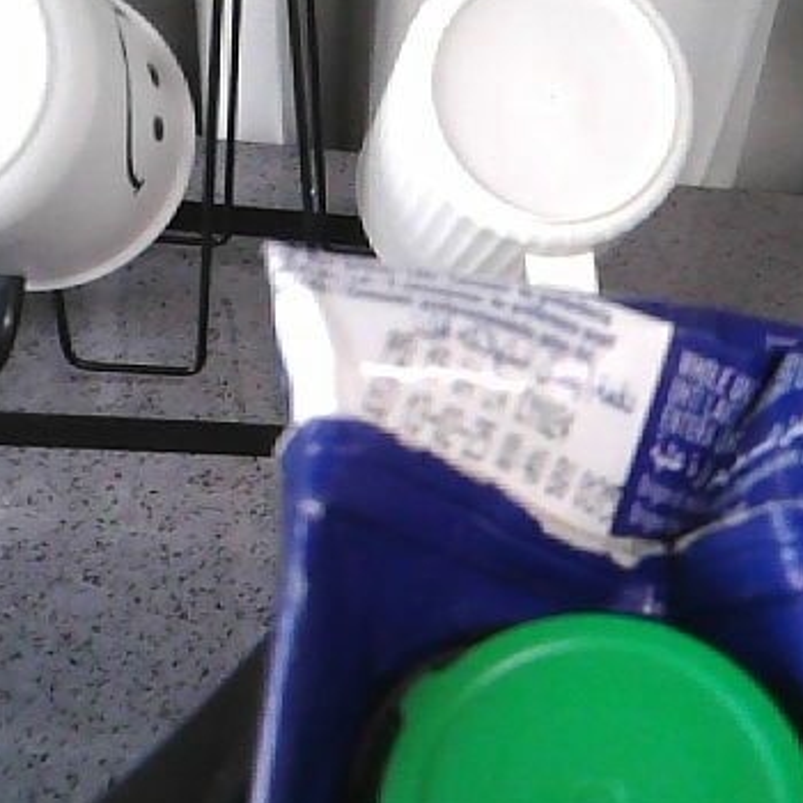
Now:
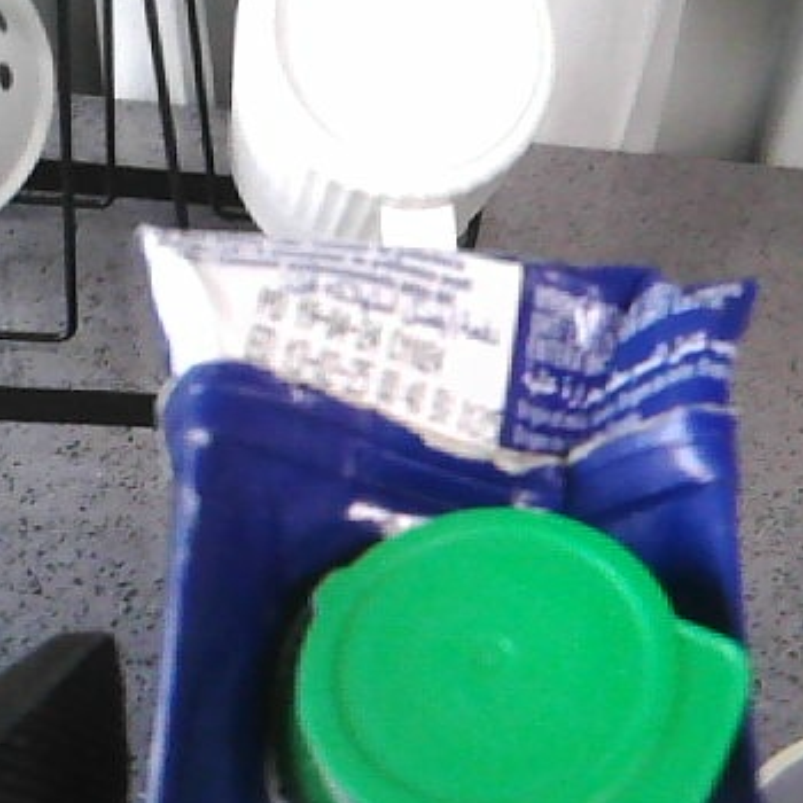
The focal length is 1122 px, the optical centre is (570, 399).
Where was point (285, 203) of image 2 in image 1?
[426, 246]
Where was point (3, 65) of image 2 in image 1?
[157, 118]
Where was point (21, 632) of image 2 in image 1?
[170, 655]
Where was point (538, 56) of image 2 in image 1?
[677, 105]
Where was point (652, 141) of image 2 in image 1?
[733, 175]
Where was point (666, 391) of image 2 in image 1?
moved
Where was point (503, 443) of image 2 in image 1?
moved
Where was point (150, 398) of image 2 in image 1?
[272, 430]
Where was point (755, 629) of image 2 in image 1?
out of view
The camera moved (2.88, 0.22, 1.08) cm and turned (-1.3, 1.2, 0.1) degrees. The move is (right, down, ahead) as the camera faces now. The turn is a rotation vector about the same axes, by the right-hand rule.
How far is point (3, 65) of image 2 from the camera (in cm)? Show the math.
Same point in image 1: (157, 118)
Lens distortion: small
Corrected for the turn = (157, 118) rotated by (1.3, -1.2, -0.1) degrees = (127, 89)
Disparity in x = 127 − 3 = 124 px
Pixels from centre = 127 − 570 = -443 px
Depth = (focal length × move right − pixels from centre × move ahead) ÷ disparity = (1122 × 2.88 − (-443) × 1.08) ÷ 124 = (3231.36 − (-478.44)) ÷ 124 = 3709.8 ÷ 124 = 29.9 cm
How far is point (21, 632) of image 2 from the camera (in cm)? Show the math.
Same point in image 1: (170, 655)
Lens distortion: small
Corrected for the turn = (170, 655) rotated by (1.3, -1.2, -0.1) degrees = (146, 631)
Disparity in x = 146 − 21 = 125 px
Pixels from centre = 146 − 570 = -424 px
Depth = (focal length × move right − pixels from centre × move ahead) ÷ disparity = (1122 × 2.88 − (-424) × 1.08) ÷ 125 = (3231.36 − (-457.92)) ÷ 125 = 3689.28 ÷ 125 = 29.5 cm
